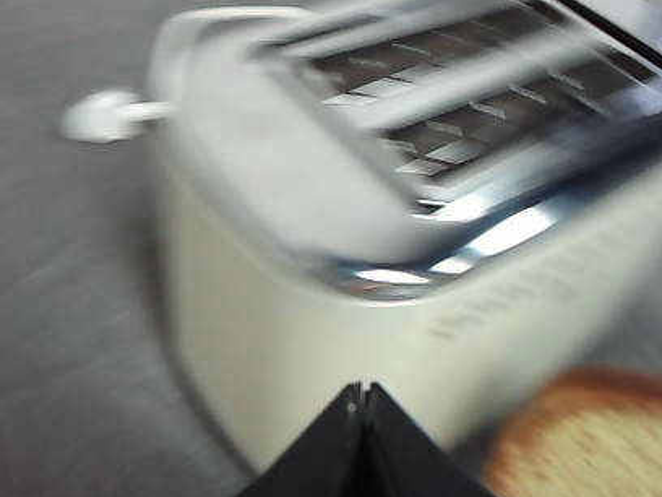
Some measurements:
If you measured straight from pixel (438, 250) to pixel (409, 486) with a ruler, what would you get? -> 13.8 cm
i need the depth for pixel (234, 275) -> 25.4 cm
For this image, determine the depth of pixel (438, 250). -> 22.4 cm
